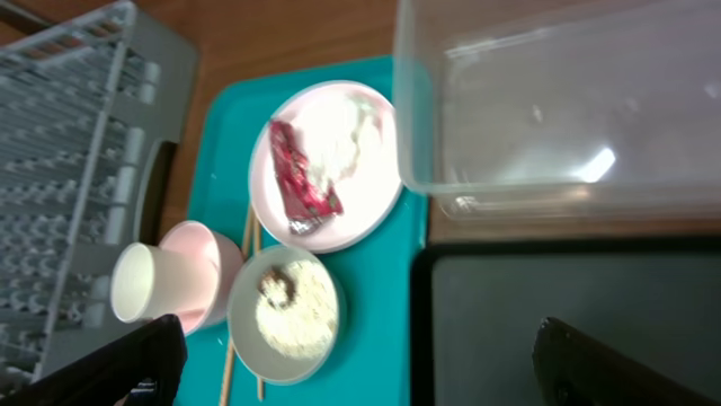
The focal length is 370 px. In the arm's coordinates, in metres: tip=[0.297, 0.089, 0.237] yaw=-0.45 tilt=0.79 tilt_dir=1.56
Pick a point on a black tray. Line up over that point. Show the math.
Black tray: at (496, 305)
Going straight down, the gripper lands at: (471, 312)
Gap right in the picture ≈ 0.020 m
Gap up in the picture ≈ 0.006 m
Picture right, in the arm's axes = (cos(yaw), sin(yaw)) = (cos(-0.45), sin(-0.45)) = (0.900, -0.435)
Picture up, in the arm's axes = (-sin(yaw), cos(yaw)) = (0.435, 0.900)
Move = gap right × picture right + gap up × picture up = 0.020 × (0.900, -0.435) + 0.006 × (0.435, 0.900) = (0.021, -0.003) m
Goal = tip + move = (0.297, 0.089) + (0.021, -0.003) = (0.318, 0.086) m
Length of the move = √(0.021² + (-0.003)²) = 0.021 m
Lined up before moving (within 0.02 m)? 0.021 ≥ 0.02, so no
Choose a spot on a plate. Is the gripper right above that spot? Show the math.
Plate: at (366, 192)
Going straight down, the gripper lands at: (471, 312)
Gap right in the picture ≈ -0.095 m
Gap up in the picture ≈ 0.116 m
Picture right, in the arm's axes = (cos(yaw), sin(yaw)) = (cos(-0.45), sin(-0.45)) = (0.900, -0.435)
Picture up, in the arm's axes = (-sin(yaw), cos(yaw)) = (0.435, 0.900)
Move = gap right × picture right + gap up × picture up = -0.095 × (0.900, -0.435) + 0.116 × (0.435, 0.900) = (-0.035, 0.146) m
Goal = tip + move = (0.297, 0.089) + (-0.035, 0.146) = (0.262, 0.235) m
Length of the move = √((-0.035)² + 0.146²) = 0.150 m
Lined up (within 0.02 m)? 0.150 ≥ 0.02, so no
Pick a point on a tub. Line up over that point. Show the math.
Tub: at (563, 103)
Going straight down, the gripper lands at: (471, 312)
Gap right in the picture ≈ 0.091 m
Gap up in the picture ≈ 0.176 m
Picture right, in the arm's axes = (cos(yaw), sin(yaw)) = (cos(-0.45), sin(-0.45)) = (0.900, -0.435)
Picture up, in the arm's axes = (-sin(yaw), cos(yaw)) = (0.435, 0.900)
Move = gap right × picture right + gap up × picture up = 0.091 × (0.900, -0.435) + 0.176 × (0.435, 0.900) = (0.158, 0.119) m
Goal = tip + move = (0.297, 0.089) + (0.158, 0.119) = (0.455, 0.208) m
Length of the move = √(0.158² + 0.119²) = 0.198 m
Lined up before moving (within 0.02 m)? 0.198 ≥ 0.02, so no
